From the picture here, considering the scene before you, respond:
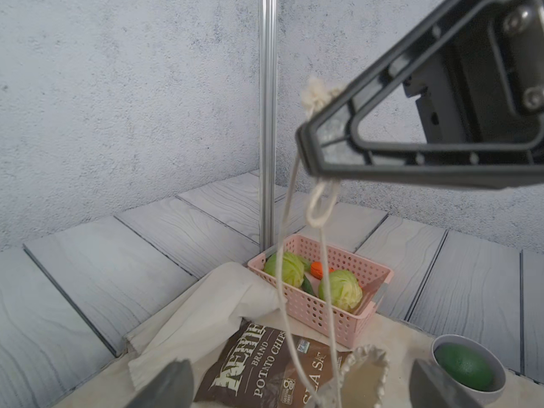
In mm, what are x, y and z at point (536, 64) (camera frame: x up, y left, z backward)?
(37, -74, -75)

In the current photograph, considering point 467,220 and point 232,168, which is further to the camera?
point 232,168

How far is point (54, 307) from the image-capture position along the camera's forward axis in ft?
1.461

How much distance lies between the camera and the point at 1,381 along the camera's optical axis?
1.294 ft

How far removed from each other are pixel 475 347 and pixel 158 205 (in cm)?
63.3

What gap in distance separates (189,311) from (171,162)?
0.892 ft

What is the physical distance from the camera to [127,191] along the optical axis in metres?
0.527

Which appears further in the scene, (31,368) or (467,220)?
(467,220)

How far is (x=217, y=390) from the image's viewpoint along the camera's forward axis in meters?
0.432

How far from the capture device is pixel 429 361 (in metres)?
0.502

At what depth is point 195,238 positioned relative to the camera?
2.124ft

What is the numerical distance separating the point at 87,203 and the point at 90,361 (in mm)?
239

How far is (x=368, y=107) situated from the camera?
2.99 inches

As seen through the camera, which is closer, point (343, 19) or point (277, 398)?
point (277, 398)

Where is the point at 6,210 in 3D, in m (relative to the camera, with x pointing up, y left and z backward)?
(-0.008, 0.348, -0.401)

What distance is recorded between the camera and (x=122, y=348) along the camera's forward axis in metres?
0.521

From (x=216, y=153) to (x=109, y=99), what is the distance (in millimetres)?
250
